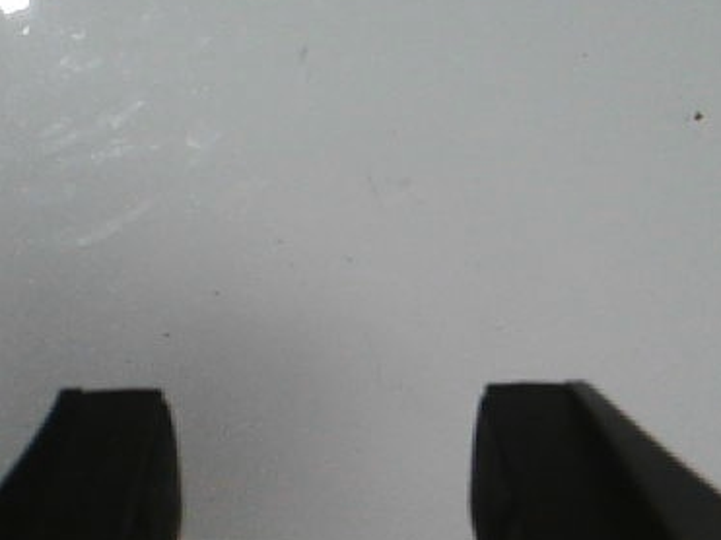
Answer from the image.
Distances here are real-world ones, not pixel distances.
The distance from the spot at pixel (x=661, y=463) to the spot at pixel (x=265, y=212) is 252mm.
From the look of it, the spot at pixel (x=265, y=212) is 334mm from the camera.
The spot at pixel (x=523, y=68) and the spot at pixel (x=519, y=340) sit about 105mm from each other.
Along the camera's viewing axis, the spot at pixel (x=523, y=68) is 364mm out.
